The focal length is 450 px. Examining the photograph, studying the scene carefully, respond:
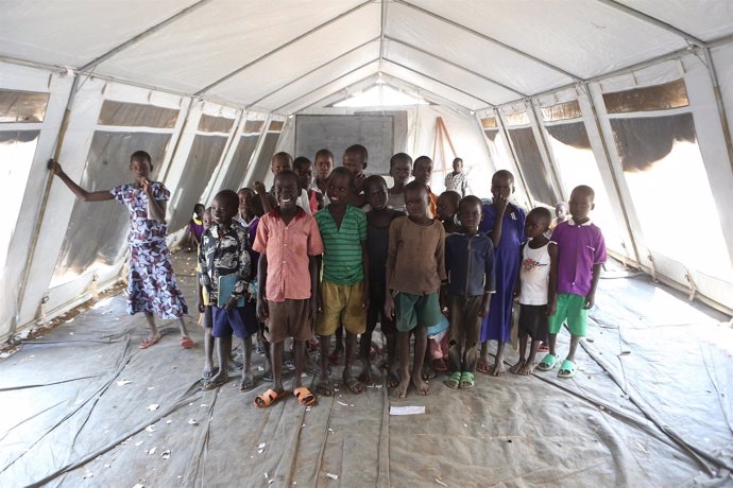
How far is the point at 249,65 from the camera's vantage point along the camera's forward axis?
14.5 feet

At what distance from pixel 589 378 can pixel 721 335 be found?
1477 millimetres

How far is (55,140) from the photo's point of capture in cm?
309

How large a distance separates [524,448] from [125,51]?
11.1ft

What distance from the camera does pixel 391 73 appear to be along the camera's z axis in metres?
8.89

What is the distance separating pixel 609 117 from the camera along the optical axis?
4137mm

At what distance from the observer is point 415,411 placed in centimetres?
271

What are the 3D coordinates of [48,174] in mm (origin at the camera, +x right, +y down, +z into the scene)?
(-2271, -497, 3193)

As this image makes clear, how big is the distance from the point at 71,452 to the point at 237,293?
117cm

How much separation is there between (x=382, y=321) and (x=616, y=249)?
175 inches

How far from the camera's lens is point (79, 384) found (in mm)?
3027

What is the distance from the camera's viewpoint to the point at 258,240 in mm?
2652

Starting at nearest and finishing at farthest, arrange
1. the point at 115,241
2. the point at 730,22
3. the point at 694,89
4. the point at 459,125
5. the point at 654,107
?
1. the point at 730,22
2. the point at 694,89
3. the point at 654,107
4. the point at 115,241
5. the point at 459,125

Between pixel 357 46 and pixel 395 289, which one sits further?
pixel 357 46

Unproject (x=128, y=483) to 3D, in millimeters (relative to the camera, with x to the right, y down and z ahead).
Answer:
(-1136, 1141, 2131)

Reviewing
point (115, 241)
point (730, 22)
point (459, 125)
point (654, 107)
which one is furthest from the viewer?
point (459, 125)

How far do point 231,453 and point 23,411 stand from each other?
140 centimetres

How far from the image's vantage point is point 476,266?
280cm

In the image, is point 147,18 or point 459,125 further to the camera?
point 459,125

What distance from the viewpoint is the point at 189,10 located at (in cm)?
271

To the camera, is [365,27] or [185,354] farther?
[365,27]

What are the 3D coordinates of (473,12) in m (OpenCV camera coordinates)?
(0.87, -1.90, 3.65)

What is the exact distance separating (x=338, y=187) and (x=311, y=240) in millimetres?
352
